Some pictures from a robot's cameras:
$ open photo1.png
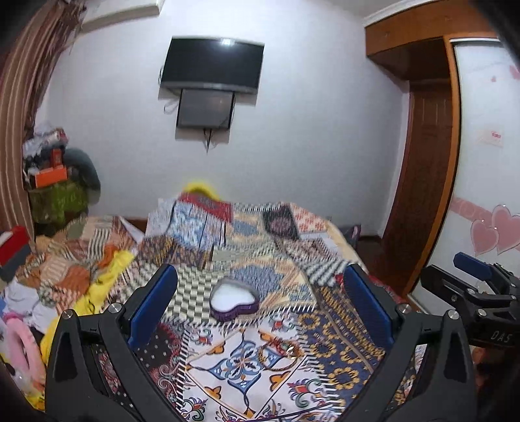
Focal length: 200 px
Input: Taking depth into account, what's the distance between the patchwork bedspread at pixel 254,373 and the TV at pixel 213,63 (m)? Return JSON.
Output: {"estimate_m": 1.61}
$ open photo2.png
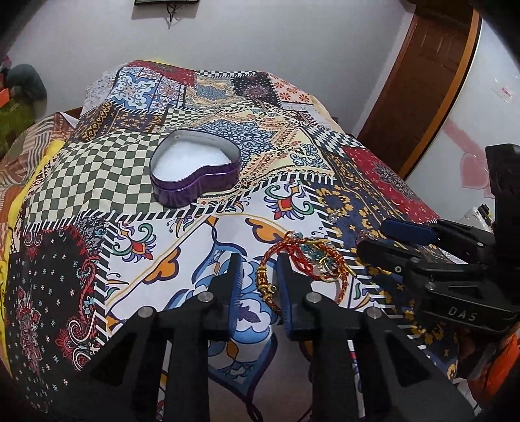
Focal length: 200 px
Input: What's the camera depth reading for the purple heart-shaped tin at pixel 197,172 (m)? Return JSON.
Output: {"estimate_m": 0.18}
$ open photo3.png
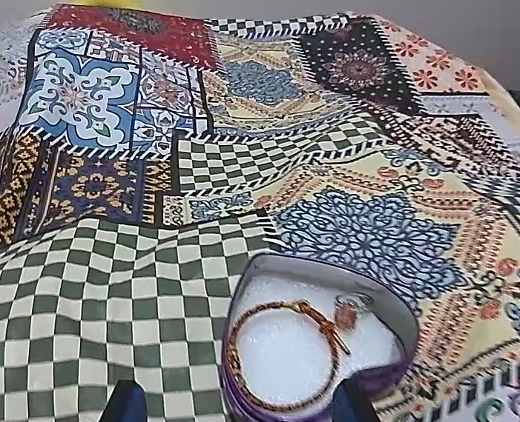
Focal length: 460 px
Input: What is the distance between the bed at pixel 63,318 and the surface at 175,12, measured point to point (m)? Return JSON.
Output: {"estimate_m": 1.22}
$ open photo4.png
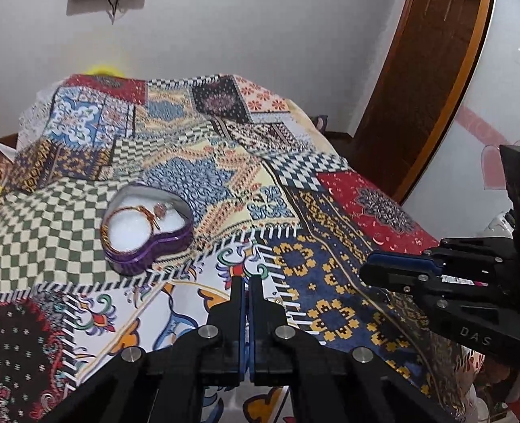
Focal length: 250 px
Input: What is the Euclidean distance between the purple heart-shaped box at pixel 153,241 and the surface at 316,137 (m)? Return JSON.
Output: {"estimate_m": 0.55}
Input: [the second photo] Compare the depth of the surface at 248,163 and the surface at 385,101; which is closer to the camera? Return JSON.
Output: {"estimate": "surface at 248,163"}
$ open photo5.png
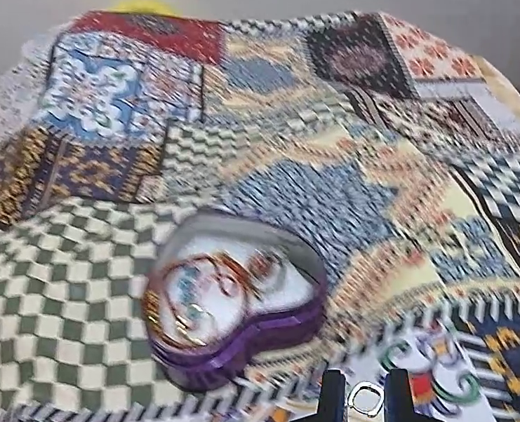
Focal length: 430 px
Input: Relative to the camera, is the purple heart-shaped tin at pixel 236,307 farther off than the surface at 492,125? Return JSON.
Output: {"estimate": false}
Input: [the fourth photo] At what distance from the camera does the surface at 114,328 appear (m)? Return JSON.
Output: {"estimate_m": 0.17}
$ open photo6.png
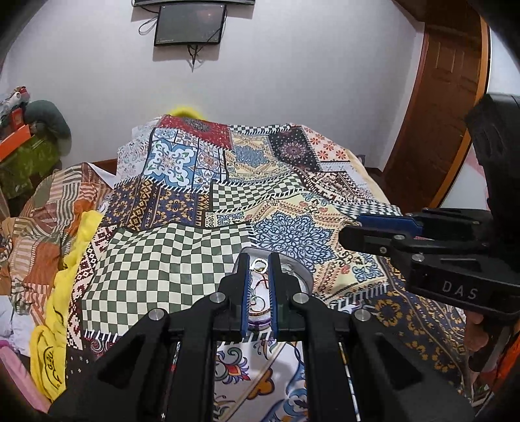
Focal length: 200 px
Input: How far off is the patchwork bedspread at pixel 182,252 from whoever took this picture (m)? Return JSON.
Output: {"estimate_m": 0.26}
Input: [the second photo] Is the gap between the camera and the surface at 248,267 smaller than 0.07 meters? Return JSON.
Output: {"estimate": false}
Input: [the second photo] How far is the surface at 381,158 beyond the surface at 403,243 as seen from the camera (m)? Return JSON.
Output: {"estimate_m": 1.57}
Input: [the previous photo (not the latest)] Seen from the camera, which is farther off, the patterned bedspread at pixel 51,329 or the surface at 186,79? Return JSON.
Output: {"estimate": "surface at 186,79"}
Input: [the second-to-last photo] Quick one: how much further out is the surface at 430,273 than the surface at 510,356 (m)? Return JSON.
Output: {"estimate_m": 0.05}
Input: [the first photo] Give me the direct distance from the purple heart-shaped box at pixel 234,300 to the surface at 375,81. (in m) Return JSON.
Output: {"estimate_m": 2.25}
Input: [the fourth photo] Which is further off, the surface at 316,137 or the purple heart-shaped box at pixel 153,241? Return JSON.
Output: {"estimate": "surface at 316,137"}
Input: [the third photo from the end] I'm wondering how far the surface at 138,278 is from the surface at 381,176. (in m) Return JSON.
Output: {"estimate_m": 2.07}
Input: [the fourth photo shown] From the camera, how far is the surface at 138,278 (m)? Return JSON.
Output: {"estimate_m": 0.21}
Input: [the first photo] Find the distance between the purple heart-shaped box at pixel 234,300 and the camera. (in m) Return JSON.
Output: {"estimate_m": 0.36}
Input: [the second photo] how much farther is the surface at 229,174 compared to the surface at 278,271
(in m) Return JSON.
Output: {"estimate_m": 0.10}
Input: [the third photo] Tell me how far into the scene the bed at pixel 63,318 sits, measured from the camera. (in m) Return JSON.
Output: {"estimate_m": 0.22}
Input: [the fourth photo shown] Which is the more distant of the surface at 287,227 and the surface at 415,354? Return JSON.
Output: {"estimate": "surface at 287,227"}
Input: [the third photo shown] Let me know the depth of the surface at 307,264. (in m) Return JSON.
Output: {"estimate_m": 0.25}
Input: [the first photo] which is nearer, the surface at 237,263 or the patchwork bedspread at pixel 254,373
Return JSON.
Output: {"estimate": "patchwork bedspread at pixel 254,373"}
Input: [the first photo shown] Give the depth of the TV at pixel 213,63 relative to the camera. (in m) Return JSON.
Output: {"estimate_m": 1.13}
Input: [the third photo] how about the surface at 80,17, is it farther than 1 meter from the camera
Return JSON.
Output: {"estimate": false}
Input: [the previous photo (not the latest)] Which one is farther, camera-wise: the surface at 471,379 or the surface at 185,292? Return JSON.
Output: {"estimate": "surface at 185,292"}
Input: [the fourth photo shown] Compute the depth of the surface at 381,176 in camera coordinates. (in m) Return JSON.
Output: {"estimate_m": 1.90}
